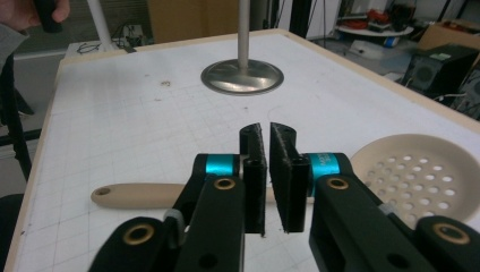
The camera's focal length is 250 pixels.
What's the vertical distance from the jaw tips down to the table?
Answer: 11.7 cm
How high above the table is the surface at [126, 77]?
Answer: 0.0 cm
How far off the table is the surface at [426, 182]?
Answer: 3.4 cm
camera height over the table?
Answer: 19.1 cm
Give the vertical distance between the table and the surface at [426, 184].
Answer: 3.4 cm
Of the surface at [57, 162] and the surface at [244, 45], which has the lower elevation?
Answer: the surface at [57, 162]
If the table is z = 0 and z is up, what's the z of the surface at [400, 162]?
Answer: 3.1 cm
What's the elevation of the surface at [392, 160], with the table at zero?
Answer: 2.6 cm
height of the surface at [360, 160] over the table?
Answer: 2.1 cm
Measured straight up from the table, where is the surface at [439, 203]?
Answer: 3.2 cm
